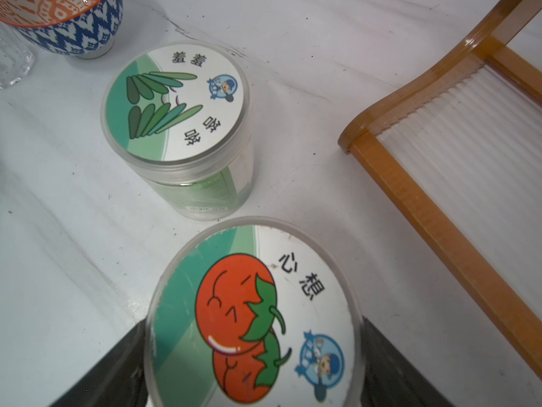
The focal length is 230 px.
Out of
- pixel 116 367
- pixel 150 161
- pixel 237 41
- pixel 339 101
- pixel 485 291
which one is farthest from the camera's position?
pixel 237 41

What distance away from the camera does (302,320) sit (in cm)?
7.9

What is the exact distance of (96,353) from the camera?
0.491 ft

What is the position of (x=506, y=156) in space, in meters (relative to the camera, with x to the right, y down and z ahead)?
(0.199, -0.037, 0.209)

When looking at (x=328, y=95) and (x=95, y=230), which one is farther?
(x=328, y=95)

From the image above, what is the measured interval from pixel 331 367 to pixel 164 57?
16.1cm

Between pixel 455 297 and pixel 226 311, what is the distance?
0.18 metres

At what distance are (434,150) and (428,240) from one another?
82 mm

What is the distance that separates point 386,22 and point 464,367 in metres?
0.31

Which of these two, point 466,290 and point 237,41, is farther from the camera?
point 237,41

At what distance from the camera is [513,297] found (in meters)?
0.16

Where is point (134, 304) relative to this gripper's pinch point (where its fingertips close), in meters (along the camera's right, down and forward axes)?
(-0.095, 0.019, 0.066)

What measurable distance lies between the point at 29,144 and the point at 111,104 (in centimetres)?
16.8

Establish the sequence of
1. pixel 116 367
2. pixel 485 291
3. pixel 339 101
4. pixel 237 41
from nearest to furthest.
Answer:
1. pixel 116 367
2. pixel 485 291
3. pixel 339 101
4. pixel 237 41

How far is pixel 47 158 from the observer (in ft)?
0.64

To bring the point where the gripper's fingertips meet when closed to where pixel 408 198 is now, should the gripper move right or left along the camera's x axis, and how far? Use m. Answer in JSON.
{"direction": "right", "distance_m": 0.107}

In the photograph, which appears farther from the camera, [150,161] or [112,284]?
[112,284]

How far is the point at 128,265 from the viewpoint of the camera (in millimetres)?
169

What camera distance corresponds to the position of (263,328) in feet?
0.25

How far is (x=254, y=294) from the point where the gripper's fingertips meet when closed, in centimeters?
2.5

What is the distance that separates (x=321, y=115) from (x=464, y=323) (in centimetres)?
18.4

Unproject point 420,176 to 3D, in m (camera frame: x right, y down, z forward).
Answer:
(0.124, -0.021, 0.201)

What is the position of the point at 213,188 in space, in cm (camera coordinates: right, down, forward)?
(-3.5, -0.9, 13.5)

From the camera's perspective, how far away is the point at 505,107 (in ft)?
0.74

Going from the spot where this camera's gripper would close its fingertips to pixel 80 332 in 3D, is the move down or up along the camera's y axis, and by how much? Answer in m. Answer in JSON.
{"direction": "down", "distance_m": 0.036}

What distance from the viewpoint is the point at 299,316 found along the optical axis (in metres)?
0.08

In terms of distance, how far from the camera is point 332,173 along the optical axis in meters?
0.20
